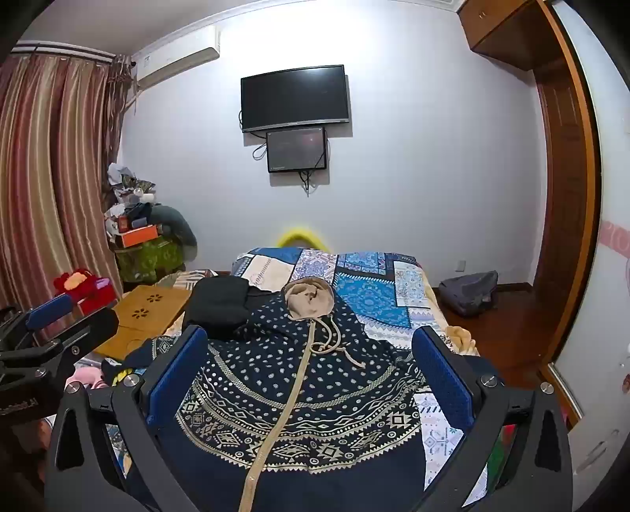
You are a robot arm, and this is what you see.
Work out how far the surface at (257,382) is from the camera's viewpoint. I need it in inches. 17 in
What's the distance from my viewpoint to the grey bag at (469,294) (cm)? 136 cm
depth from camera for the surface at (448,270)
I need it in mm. 1655 mm
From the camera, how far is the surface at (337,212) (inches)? 65 in
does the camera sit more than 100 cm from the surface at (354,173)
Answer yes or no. yes
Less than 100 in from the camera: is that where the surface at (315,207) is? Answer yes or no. yes
